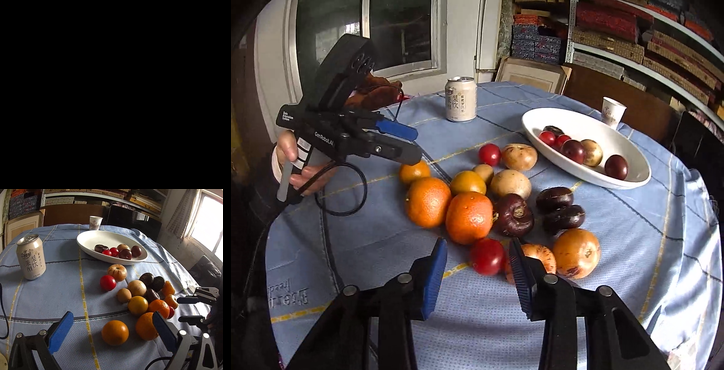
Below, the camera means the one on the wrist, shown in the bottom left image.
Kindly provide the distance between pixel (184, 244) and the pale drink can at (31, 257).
173.2 cm

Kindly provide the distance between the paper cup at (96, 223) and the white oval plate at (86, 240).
19.7 cm

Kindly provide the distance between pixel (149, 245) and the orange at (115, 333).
55.4 cm

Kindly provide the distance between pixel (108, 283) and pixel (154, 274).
18.7 cm

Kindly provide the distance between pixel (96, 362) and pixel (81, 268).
20.4 cm

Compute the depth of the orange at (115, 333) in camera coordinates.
11.1 cm

